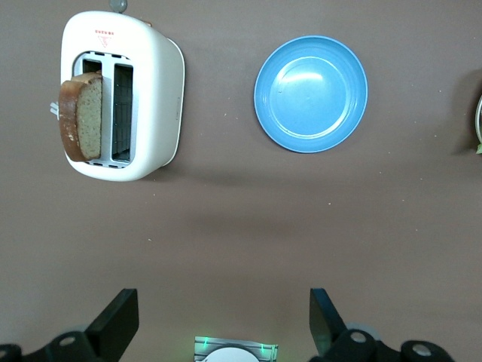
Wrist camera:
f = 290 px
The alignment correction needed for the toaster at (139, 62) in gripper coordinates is 12.4 cm left and 20.0 cm up.
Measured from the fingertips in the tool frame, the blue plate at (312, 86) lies 13.3 cm right, 20.6 cm up and 37.8 cm forward.
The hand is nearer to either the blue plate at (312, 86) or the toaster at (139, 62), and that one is the toaster.
